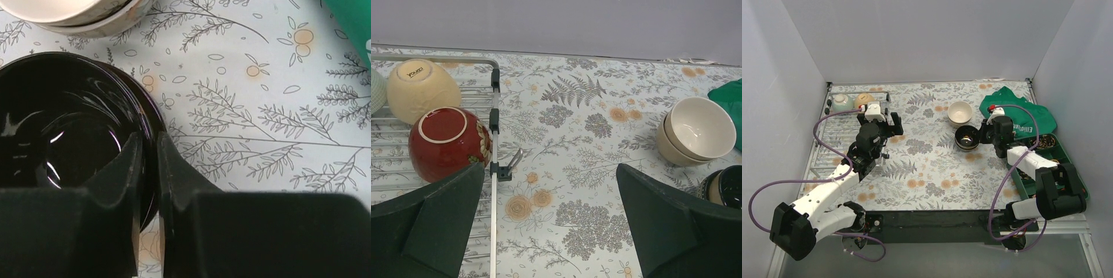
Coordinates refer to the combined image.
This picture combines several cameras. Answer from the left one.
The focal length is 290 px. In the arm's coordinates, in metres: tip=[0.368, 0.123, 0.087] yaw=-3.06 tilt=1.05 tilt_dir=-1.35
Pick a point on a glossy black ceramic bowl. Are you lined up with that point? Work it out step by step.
Glossy black ceramic bowl: at (50, 137)
Going straight down, the gripper lands at: (151, 139)
Offset right in the picture: about -0.069 m
Offset up in the picture: about 0.003 m
Picture right, in the arm's axes = (cos(yaw), sin(yaw)) = (cos(-3.06), sin(-3.06)) = (-0.997, -0.082)
Picture up, in the arm's axes = (-sin(yaw), cos(yaw)) = (0.082, -0.997)
Move = offset right * picture right + offset up * picture up = -0.069 * (-0.997, -0.082) + 0.003 * (0.082, -0.997) = (0.069, 0.003) m
Goal = tip + move = (0.368, 0.123) + (0.069, 0.003) = (0.437, 0.126) m
Length of the move = sqrt(0.069^2 + 0.003^2) = 0.069 m
Lined up (within 0.02 m)? 0.069 >= 0.02, so no
